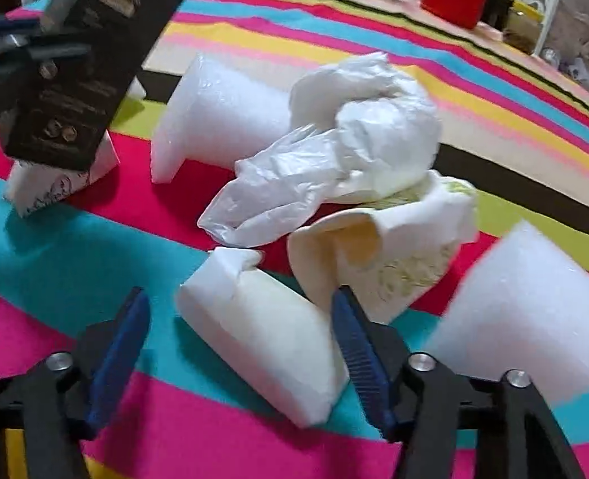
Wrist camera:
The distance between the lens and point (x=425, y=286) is 158 mm.
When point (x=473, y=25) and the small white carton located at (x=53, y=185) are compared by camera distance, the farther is point (x=473, y=25).
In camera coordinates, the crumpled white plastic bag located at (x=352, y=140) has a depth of 137 mm.
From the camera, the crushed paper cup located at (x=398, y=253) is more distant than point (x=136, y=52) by 33 mm.
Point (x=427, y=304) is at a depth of 165 mm.
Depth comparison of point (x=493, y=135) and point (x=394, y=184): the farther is point (x=493, y=135).
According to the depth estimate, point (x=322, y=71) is 150 mm from the camera.
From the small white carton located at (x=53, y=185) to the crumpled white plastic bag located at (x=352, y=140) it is 149 mm.
